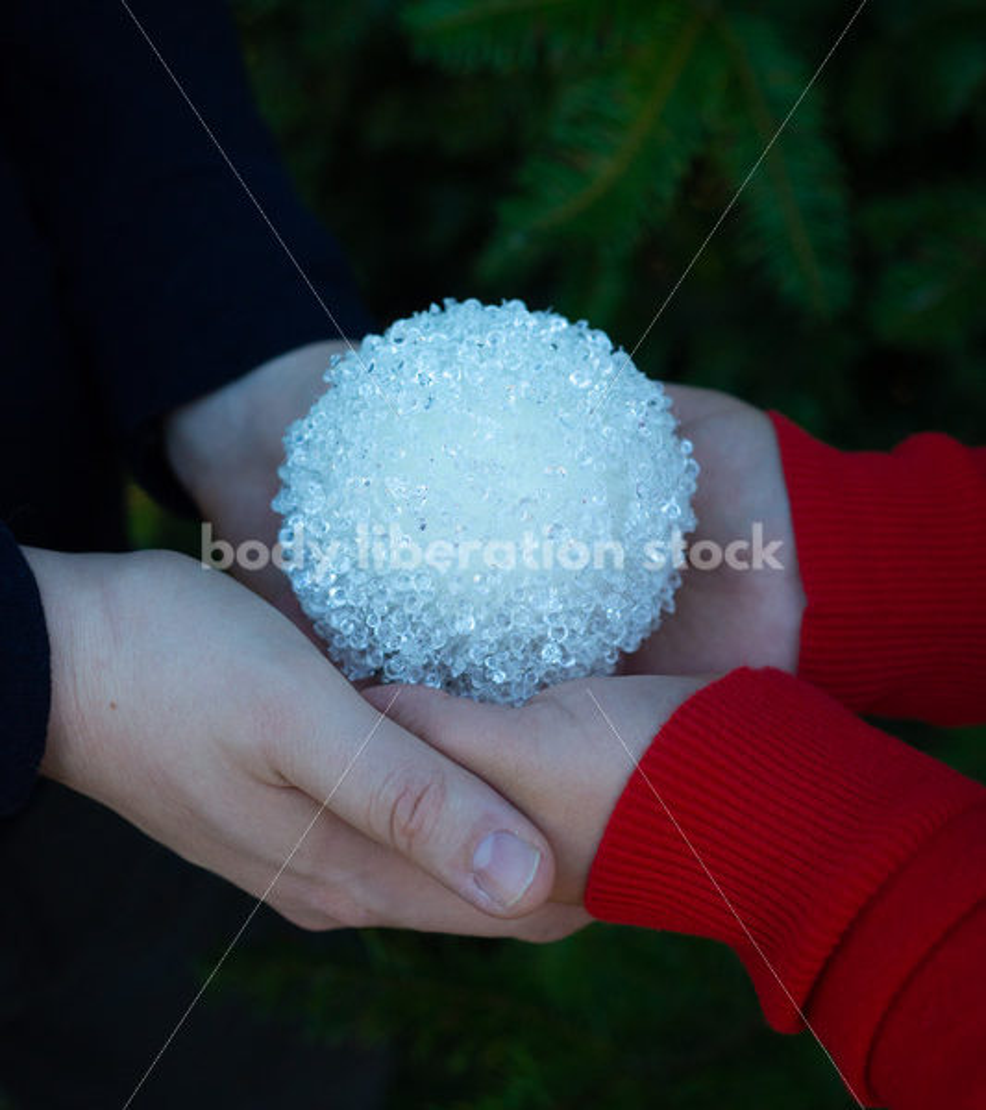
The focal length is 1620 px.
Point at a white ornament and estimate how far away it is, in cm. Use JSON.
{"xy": [485, 504], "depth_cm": 37.1}
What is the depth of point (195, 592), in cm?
37.5
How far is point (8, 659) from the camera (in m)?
0.358
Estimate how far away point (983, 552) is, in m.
0.421
